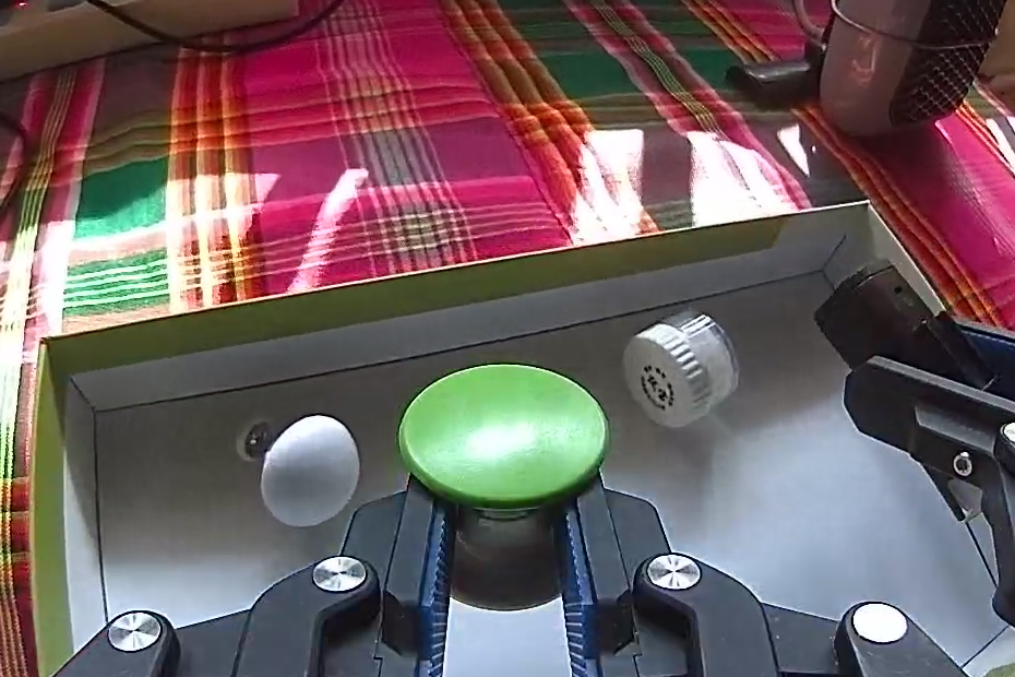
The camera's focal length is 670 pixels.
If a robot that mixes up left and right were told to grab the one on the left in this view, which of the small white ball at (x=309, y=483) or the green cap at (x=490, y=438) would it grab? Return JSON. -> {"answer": "the green cap"}
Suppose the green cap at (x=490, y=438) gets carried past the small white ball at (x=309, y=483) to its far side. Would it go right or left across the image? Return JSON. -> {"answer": "left"}
